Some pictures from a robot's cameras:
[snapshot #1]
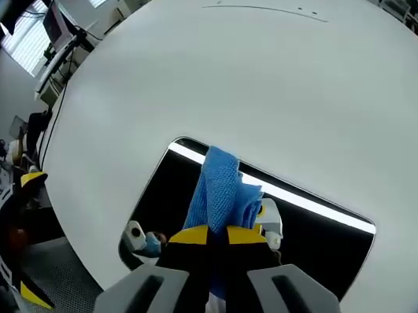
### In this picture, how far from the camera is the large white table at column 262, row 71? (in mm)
180

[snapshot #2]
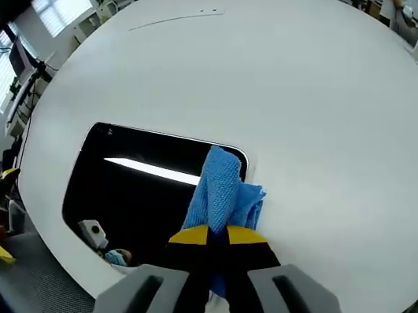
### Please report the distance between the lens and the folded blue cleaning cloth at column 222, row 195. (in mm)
98

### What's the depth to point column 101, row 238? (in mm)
138

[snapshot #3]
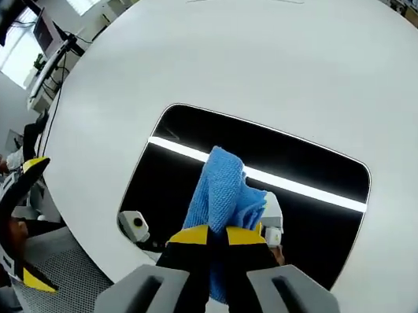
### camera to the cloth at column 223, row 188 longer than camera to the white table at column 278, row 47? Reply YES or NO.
NO.

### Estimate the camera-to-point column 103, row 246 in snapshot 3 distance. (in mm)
159

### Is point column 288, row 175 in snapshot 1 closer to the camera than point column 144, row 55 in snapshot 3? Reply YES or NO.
YES.

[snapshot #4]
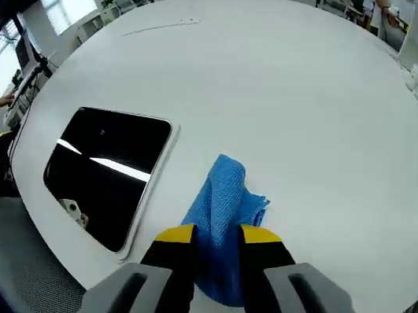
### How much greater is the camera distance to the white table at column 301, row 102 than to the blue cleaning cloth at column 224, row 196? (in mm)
78

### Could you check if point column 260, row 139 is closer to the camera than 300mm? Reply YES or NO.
YES.

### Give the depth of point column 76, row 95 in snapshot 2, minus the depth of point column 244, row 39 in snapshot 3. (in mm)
70

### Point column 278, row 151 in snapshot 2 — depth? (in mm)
150

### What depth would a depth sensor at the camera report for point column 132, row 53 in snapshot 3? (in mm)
270

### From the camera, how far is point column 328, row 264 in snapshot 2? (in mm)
100

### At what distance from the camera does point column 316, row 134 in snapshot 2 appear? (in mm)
149

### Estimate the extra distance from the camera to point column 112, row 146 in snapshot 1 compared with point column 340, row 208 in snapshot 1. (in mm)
96

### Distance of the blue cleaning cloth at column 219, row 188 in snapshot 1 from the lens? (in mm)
102

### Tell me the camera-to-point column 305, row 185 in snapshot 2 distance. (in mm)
133

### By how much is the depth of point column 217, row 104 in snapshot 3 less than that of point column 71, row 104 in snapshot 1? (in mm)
144

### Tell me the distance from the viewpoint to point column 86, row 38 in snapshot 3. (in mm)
2344

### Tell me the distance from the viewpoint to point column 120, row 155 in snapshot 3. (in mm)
188

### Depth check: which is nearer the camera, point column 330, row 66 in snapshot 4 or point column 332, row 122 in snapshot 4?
point column 332, row 122 in snapshot 4

